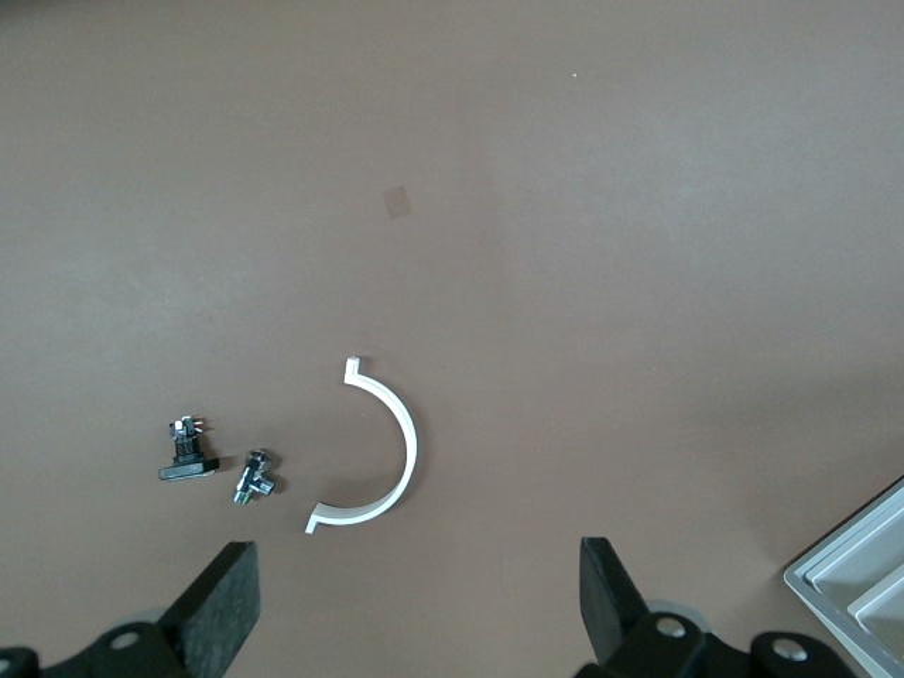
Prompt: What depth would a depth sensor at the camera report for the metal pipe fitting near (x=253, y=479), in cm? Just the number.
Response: 58.4

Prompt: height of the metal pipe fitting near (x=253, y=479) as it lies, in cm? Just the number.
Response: 1.6

